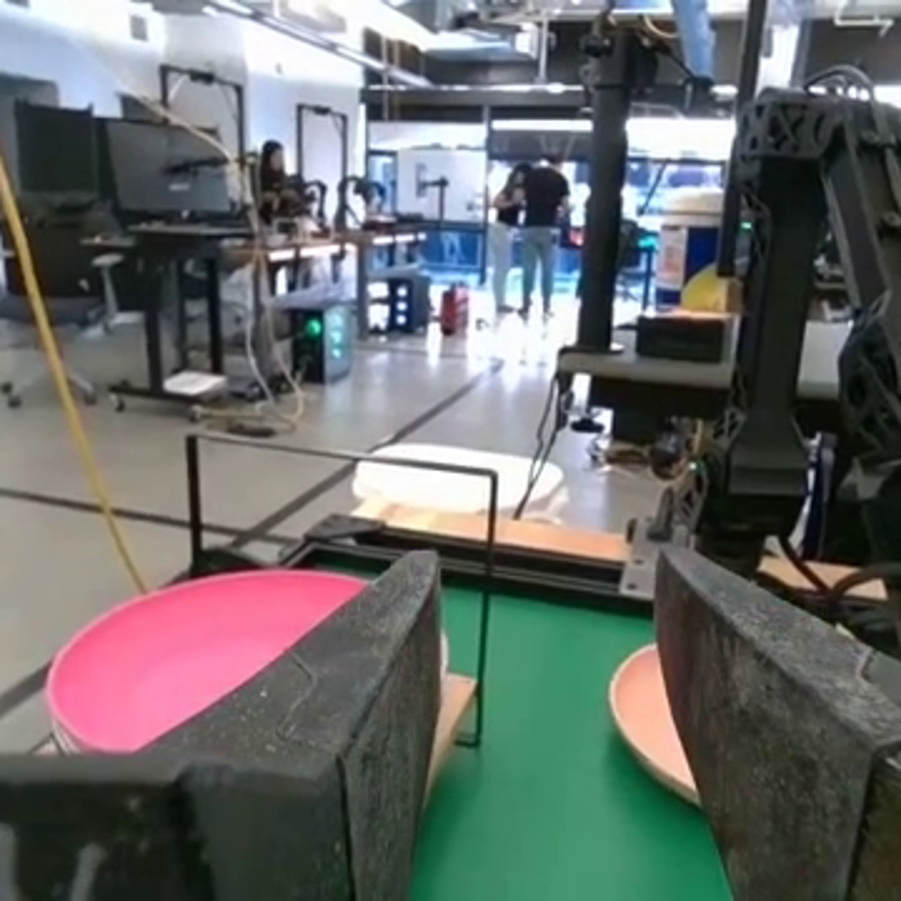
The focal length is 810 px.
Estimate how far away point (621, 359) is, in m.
1.031
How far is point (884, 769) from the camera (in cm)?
5.6
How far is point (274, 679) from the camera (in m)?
0.070
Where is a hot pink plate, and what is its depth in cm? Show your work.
Pixel: (183, 661)
Edges: (53, 722), (304, 571)
Size in pixels = √((304 − 53)² + (722 − 571)²) = 293 px
Actual size ≈ 16.4 cm
Depth = focal length × actual size ÷ size in pixels = 810 × 16.4 ÷ 293 = 45.3 cm
